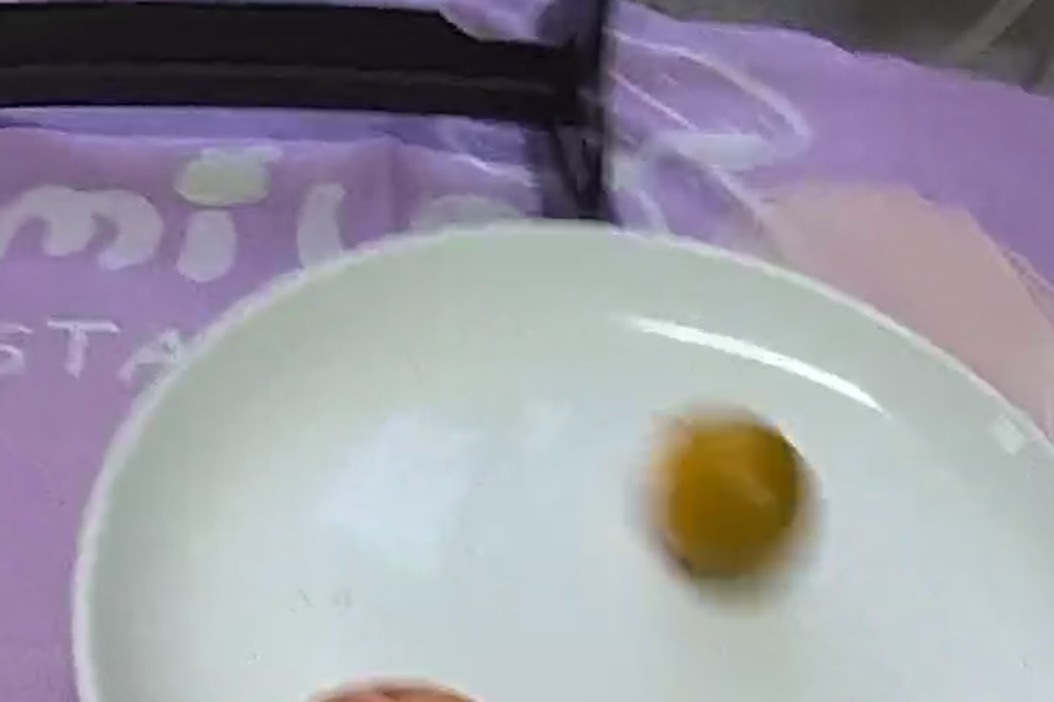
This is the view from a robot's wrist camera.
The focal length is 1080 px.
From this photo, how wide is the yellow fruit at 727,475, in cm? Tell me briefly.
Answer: Roughly 3.6 centimeters.
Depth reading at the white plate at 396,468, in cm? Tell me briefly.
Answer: It's roughly 27.2 centimeters from the lens.
